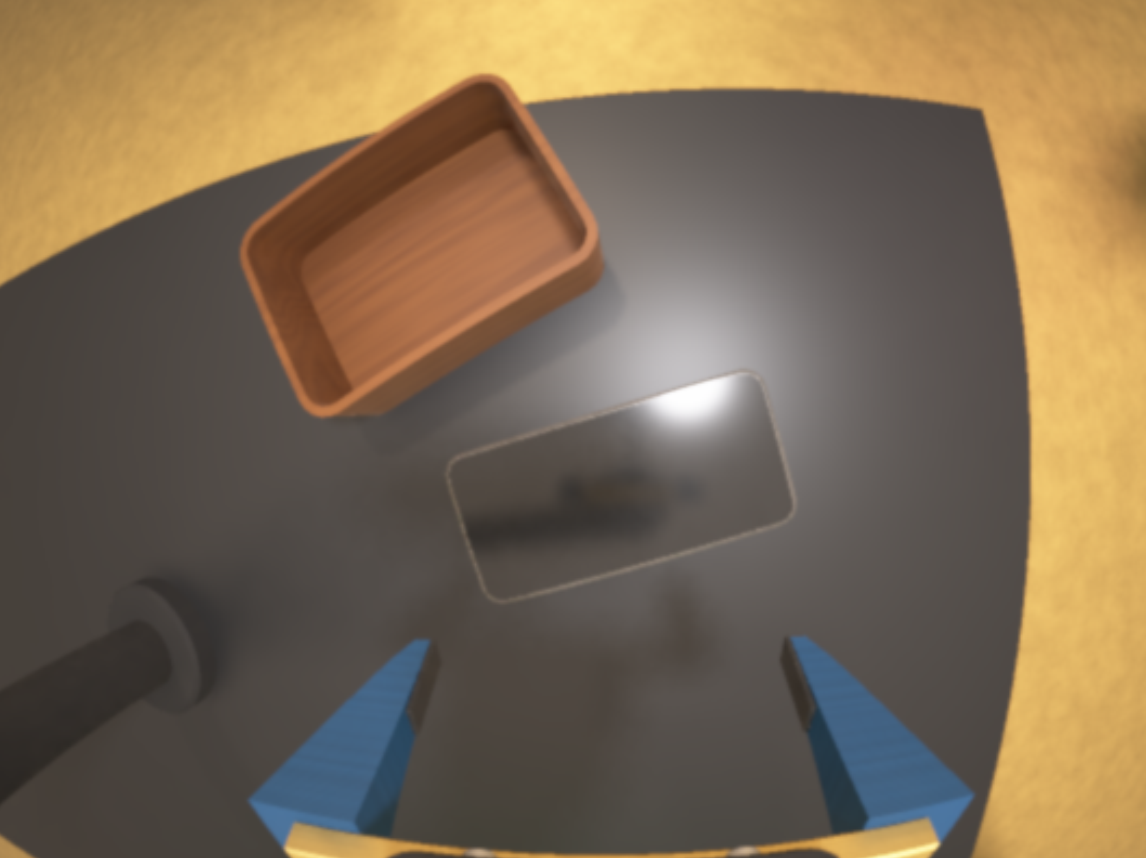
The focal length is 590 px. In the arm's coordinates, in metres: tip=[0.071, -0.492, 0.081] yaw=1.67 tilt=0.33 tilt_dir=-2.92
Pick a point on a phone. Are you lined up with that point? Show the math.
Phone: pixel (622, 488)
Going straight down, the gripper lands at: (623, 519)
Error right in the image: about 0.000 m
Error up in the image: about 0.014 m
Image right, in the arm's axes = (cos(yaw), sin(yaw)) = (cos(1.67), sin(1.67)) = (-0.099, 0.995)
Image up, in the arm's axes = (-sin(yaw), cos(yaw)) = (-0.995, -0.099)
Move = error right * image right + error up * image up = 0.000 * (-0.099, 0.995) + 0.014 * (-0.995, -0.099) = (-0.014, -0.001) m
Target = tip + move = (0.071, -0.492) + (-0.014, -0.001) = (0.057, -0.493) m
Distance to move = sqrt((-0.014)^2 + (-0.001)^2) = 0.014 m
Lined up (within 0.02 m)? 0.014 < 0.02, so yes
